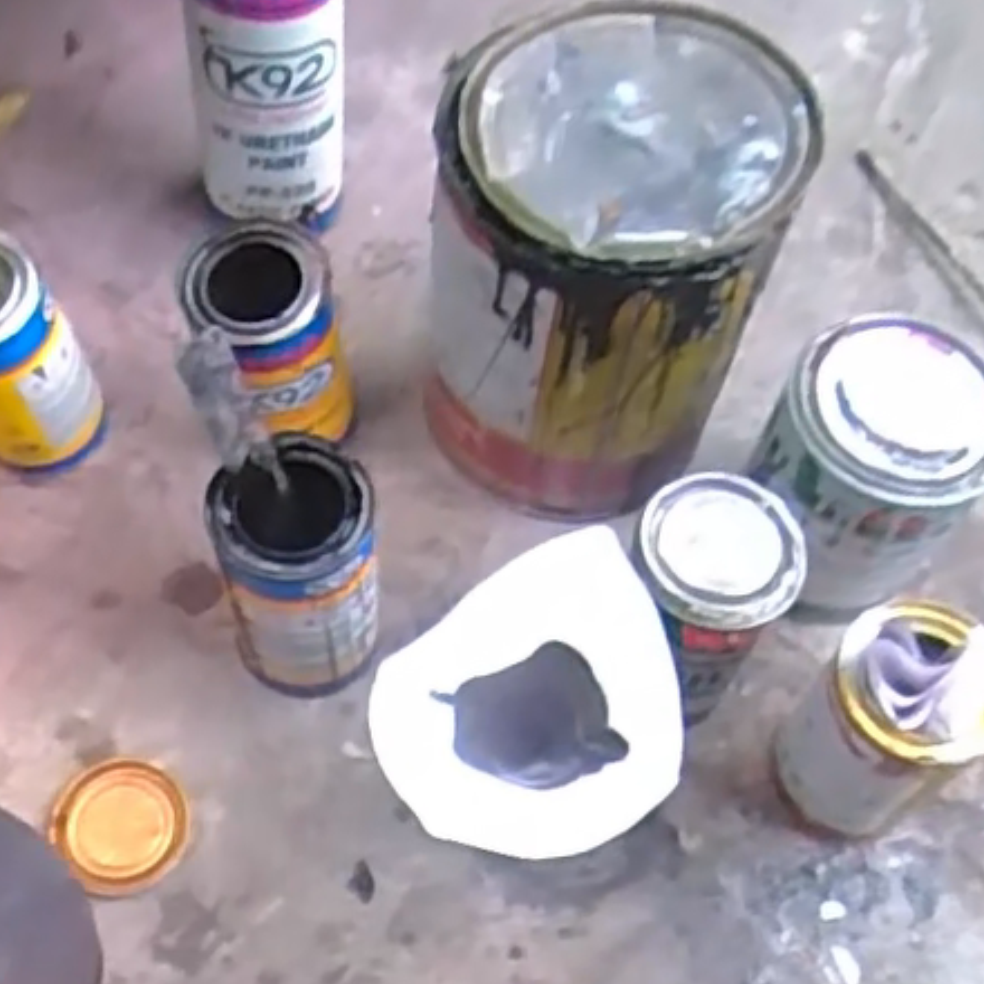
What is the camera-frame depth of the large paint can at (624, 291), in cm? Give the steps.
Edge pixels: (614, 0), (614, 517)
Actual size across the view ≈ 25.2 cm
Size in the image = 517 − 0 = 517 px
Focal length ≈ 1260 px
Depth = focal length × actual size / size in the image = 1260 × 25.2 / 517 = 61.4 cm
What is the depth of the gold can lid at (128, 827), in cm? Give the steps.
Edge pixels: (47, 827), (190, 827)
Actual size across the view ≈ 6.9 cm
Size in the image = 190 − 47 = 143 px
Depth = focal length × actual size / size in the image = 1260 × 6.9 / 143 = 60.8 cm
